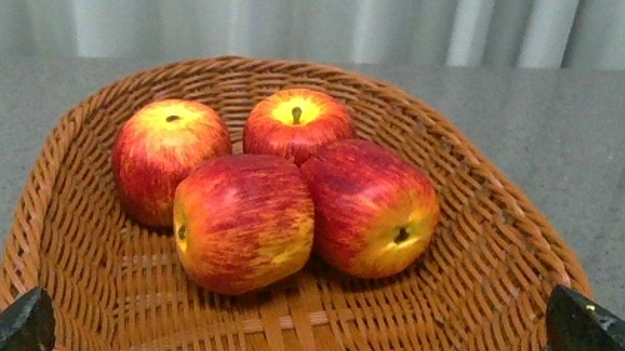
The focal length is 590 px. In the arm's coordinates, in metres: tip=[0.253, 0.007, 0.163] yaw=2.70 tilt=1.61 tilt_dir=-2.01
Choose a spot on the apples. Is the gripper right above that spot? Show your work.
Apples: pixel (245, 222)
Where the gripper would land: below the image
Gap right in the image: about -0.003 m
Gap up in the image: about 0.142 m
Image right, in the arm's axes = (cos(yaw), sin(yaw)) = (cos(2.70), sin(2.70)) = (-0.904, 0.427)
Image up, in the arm's axes = (-sin(yaw), cos(yaw)) = (-0.427, -0.904)
Move = gap right * image right + gap up * image up = -0.003 * (-0.904, 0.427) + 0.142 * (-0.427, -0.904) = (-0.058, -0.130) m
Target = tip + move = (0.253, 0.007) + (-0.058, -0.130) = (0.195, -0.123) m
Distance to move = sqrt((-0.058)^2 + (-0.130)^2) = 0.142 m
Lined up (within 0.02 m)? 0.142 >= 0.02, so no
